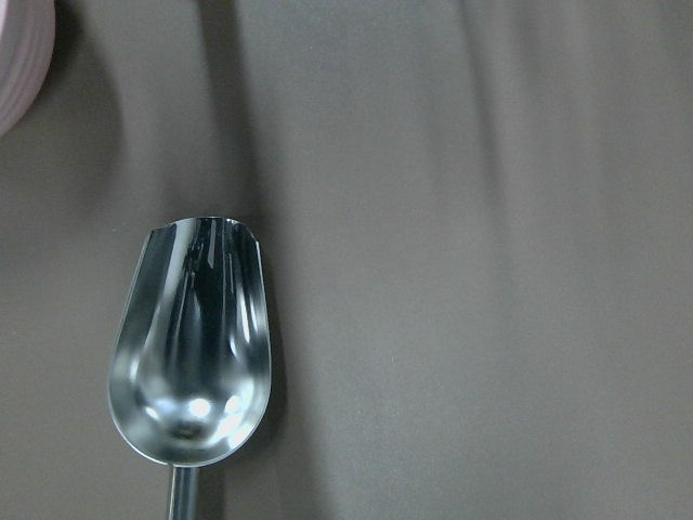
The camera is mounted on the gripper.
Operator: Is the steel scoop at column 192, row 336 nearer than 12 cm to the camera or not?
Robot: nope
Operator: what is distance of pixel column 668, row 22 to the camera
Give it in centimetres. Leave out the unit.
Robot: 30.4
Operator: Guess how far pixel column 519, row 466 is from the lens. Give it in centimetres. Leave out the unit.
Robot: 33.2
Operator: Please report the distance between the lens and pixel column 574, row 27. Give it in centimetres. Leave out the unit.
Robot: 30.6
